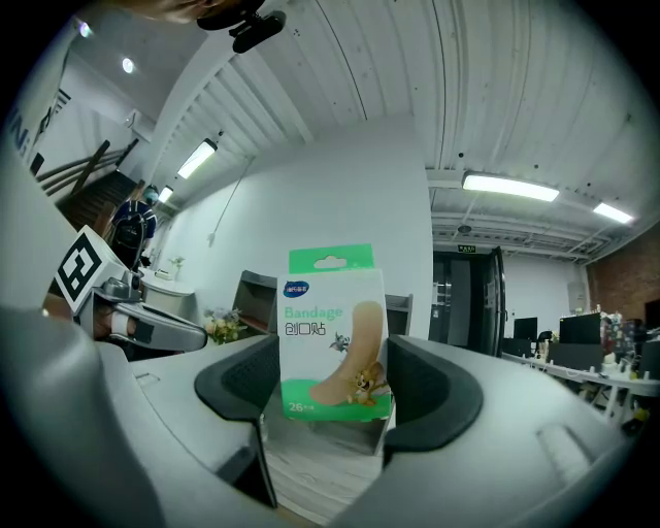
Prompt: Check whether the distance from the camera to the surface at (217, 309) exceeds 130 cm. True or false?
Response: false

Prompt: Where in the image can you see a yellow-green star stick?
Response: I'd need a view that shows the yellow-green star stick, and this one doesn't.

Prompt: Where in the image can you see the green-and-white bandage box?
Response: (332, 335)

